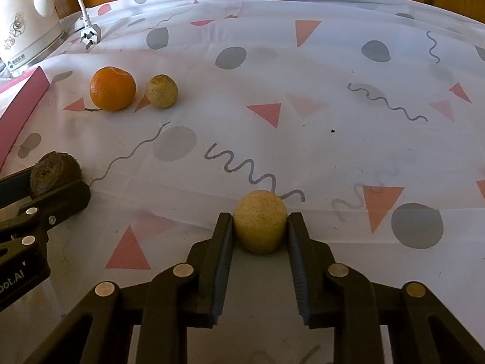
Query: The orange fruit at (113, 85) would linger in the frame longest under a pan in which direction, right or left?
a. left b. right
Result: a
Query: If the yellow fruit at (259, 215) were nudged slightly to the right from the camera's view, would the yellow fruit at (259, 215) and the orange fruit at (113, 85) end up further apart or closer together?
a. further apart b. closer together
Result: a
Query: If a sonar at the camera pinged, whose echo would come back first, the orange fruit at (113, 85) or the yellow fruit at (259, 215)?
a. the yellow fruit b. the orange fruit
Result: a
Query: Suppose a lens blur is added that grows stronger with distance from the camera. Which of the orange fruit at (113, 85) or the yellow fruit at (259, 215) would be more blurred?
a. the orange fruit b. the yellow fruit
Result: a
